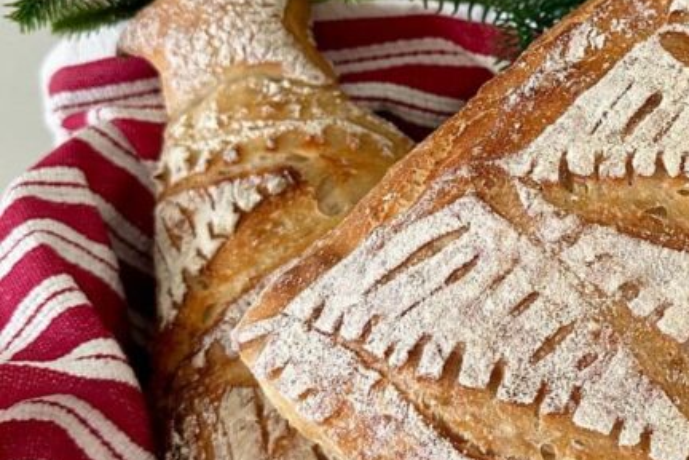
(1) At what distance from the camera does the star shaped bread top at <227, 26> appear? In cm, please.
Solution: 53.0
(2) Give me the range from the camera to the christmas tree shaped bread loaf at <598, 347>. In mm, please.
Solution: 417
